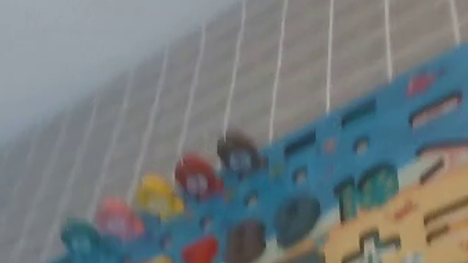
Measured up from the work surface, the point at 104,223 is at 2.6 centimeters.
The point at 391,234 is 0.0 centimeters above the work surface.
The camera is 29.7 centimeters above the work surface.
